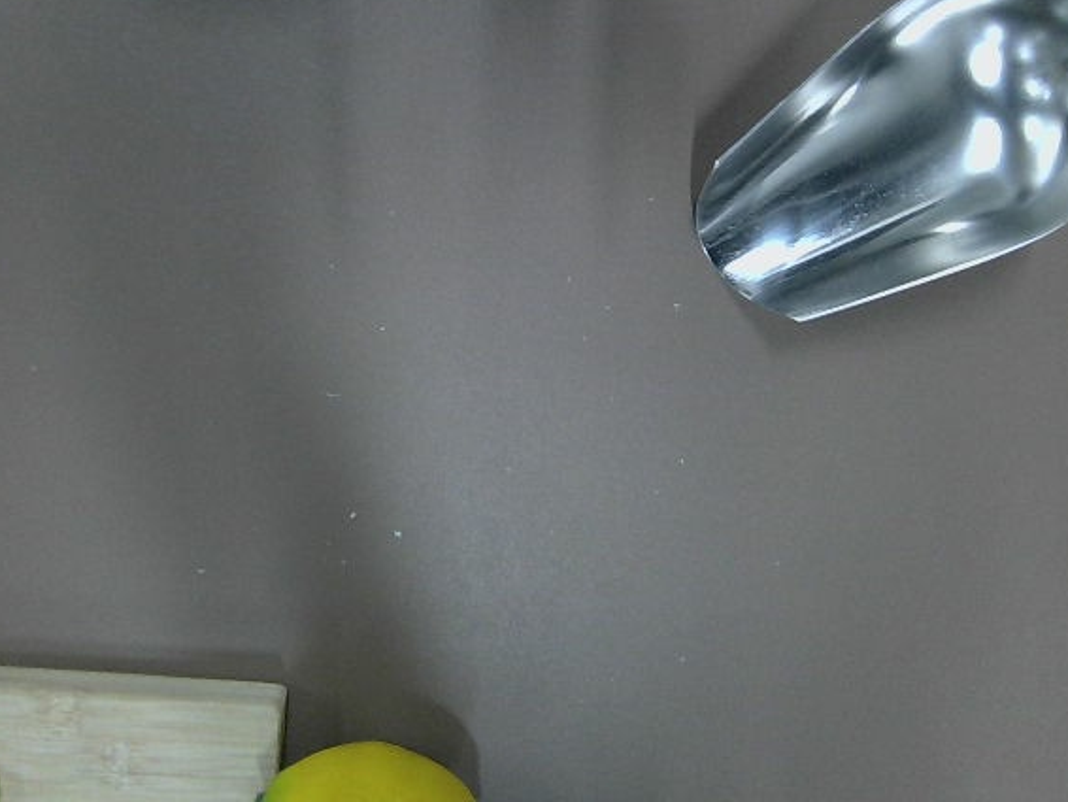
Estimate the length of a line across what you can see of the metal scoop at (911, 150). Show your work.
Physical size ~ 9.4 cm
Edge pixels: (864, 31), (959, 269)
Size in the image = sqrt((959 - 864)**2 + (269 - 31)**2) = 256 px
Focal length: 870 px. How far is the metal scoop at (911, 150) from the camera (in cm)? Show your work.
Depth = focal length * physical size / size in the image = 870 * 9.4 / 256 = 31.9 cm
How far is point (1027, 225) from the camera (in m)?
0.316
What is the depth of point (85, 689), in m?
0.346
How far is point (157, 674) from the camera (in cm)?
36.1
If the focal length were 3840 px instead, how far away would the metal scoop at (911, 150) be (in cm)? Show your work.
Depth = focal length * physical size / size in the image = 3840 * 9.4 / 256 = 141.0 cm
